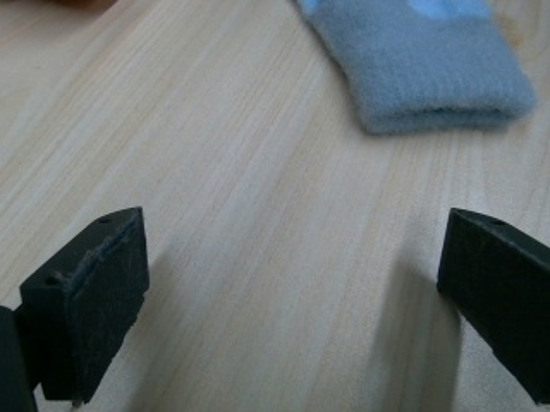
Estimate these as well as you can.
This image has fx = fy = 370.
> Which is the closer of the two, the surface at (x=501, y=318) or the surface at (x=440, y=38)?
Looks like the surface at (x=501, y=318).
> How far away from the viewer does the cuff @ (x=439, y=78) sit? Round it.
Roughly 12 centimeters from the viewpoint.
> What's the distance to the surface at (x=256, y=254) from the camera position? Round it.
It's 11 centimeters away.
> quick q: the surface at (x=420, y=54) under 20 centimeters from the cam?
Yes
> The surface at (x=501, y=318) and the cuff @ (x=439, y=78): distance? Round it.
The distance is about 8 centimeters.
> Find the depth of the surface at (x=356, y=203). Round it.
12 centimeters from the camera.
